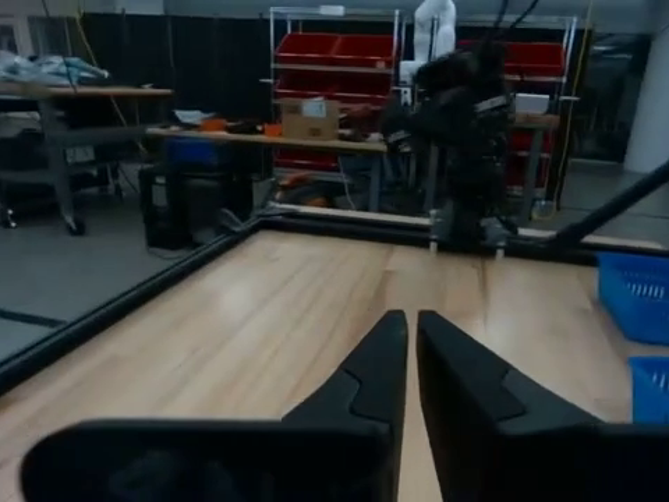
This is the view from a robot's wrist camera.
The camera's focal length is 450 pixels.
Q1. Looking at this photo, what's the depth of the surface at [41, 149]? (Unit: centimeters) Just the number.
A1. 339.4

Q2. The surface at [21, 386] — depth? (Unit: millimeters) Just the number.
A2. 388

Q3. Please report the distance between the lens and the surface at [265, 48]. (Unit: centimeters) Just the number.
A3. 390.1

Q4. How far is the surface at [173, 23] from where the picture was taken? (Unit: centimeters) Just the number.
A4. 395.7

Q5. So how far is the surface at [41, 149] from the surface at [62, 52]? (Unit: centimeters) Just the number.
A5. 94.1

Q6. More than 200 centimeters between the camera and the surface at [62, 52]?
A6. Yes.

